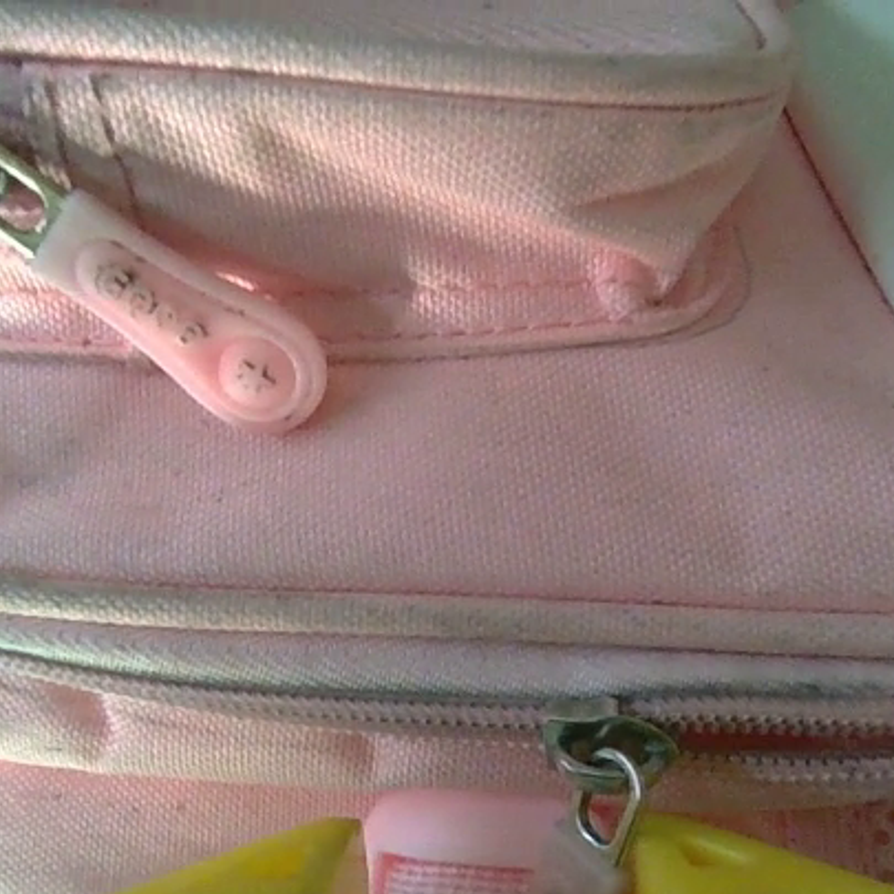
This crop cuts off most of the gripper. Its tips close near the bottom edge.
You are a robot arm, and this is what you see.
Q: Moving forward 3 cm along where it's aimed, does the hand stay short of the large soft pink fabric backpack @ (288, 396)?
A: no
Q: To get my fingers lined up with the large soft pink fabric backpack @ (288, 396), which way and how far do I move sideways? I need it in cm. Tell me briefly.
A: Something like 2.0 cm to the left.
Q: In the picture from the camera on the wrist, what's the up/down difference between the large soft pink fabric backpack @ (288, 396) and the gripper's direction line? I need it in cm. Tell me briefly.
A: Should be 4.6 cm up.
